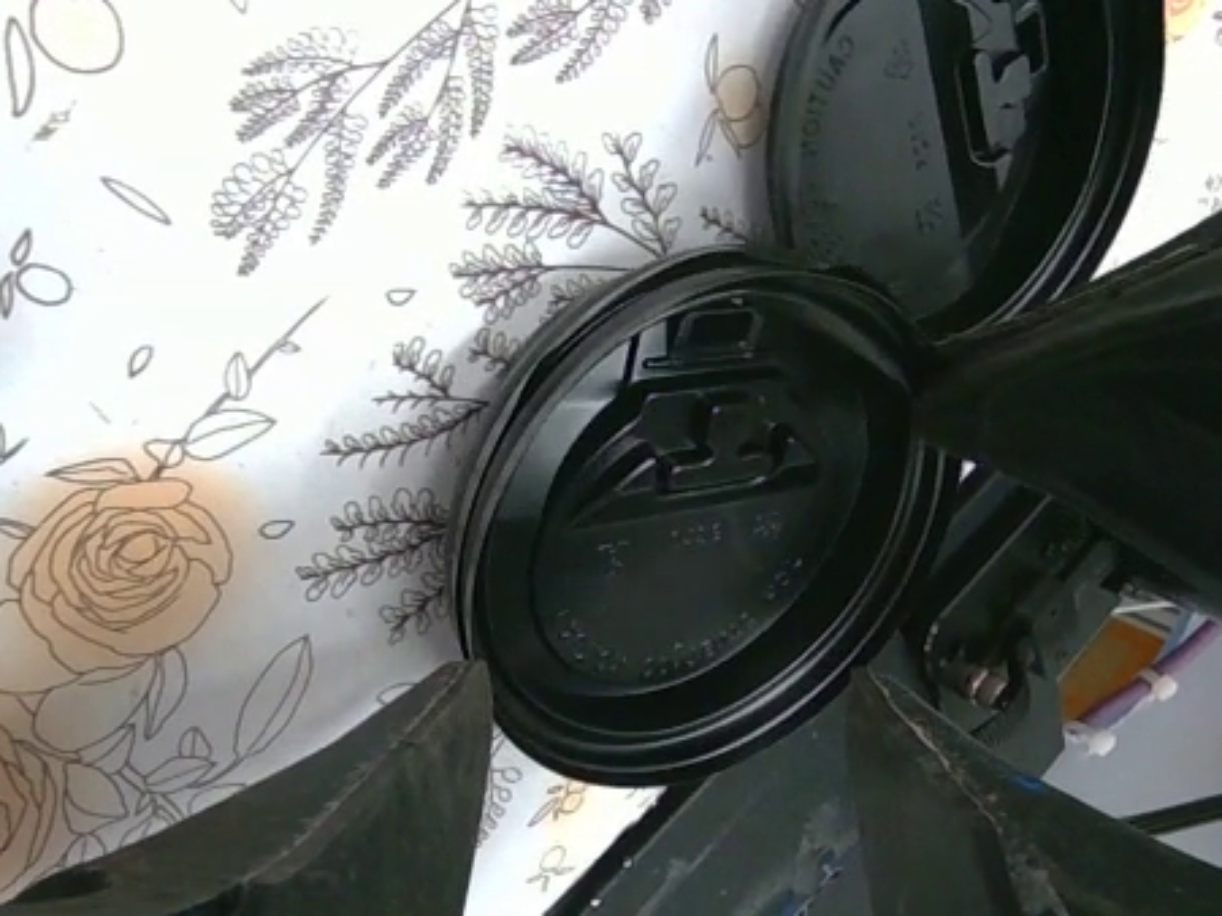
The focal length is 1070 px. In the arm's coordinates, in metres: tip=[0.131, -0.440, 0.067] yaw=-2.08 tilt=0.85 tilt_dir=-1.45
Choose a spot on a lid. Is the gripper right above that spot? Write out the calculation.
Lid: pixel (965, 93)
Spot straight below the gripper: (544, 620)
Error right in the picture ≈ 0.101 m
Error up in the picture ≈ 0.077 m
Picture right, in the arm's axes = (cos(yaw), sin(yaw)) = (cos(-2.08), sin(-2.08)) = (-0.487, -0.873)
Picture up, in the arm's axes = (-sin(yaw), cos(yaw)) = (0.873, -0.487)
Move = error right × picture right + error up × picture up = 0.101 × (-0.487, -0.873) + 0.077 × (0.873, -0.487) = (0.018, -0.126) m
Goal = tip + move = (0.131, -0.440) + (0.018, -0.126) = (0.149, -0.566) m
Length of the move = √(0.018² + (-0.126)²) = 0.127 m
Lined up (within 0.02 m)? 0.127 ≥ 0.02, so no
